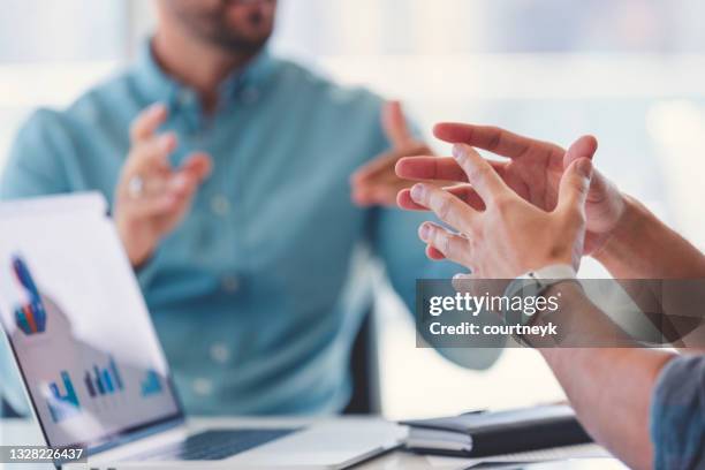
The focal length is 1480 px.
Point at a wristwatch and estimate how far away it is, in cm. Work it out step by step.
Position in the image: (532, 290)
Edge pixels: (505, 323), (560, 264)
Apparent size = sqrt((560 - 505)^2 + (323 - 264)^2) = 81 px
Physical size ≈ 5.9 cm
Distance from the camera = focal length * physical size / apparent size = 1480 * 5.9 / 81 = 107.8 cm
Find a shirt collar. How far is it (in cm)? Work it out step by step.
Position in the image: (179, 90)
Edge pixels: (137, 80), (271, 76)
Apparent size = sqrt((271 - 137)^2 + (80 - 76)^2) = 134 px
Physical size ≈ 17.7 cm
Distance from the camera = focal length * physical size / apparent size = 1480 * 17.7 / 134 = 195.5 cm
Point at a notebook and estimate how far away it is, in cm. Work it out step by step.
Position in the image: (497, 432)
Edge pixels: (407, 439), (582, 427)
Apparent size = sqrt((582 - 407)^2 + (439 - 427)^2) = 175 px
Physical size ≈ 15.7 cm
Distance from the camera = focal length * physical size / apparent size = 1480 * 15.7 / 175 = 132.8 cm
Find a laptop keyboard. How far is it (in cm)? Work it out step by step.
Position in the image: (214, 445)
Edge pixels: (135, 459), (296, 430)
Apparent size = sqrt((296 - 135)^2 + (459 - 430)^2) = 164 px
Physical size ≈ 15.5 cm
Distance from the camera = focal length * physical size / apparent size = 1480 * 15.5 / 164 = 139.9 cm
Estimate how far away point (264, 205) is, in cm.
190.2
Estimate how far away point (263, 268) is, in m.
1.861
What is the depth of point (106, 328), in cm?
144.9
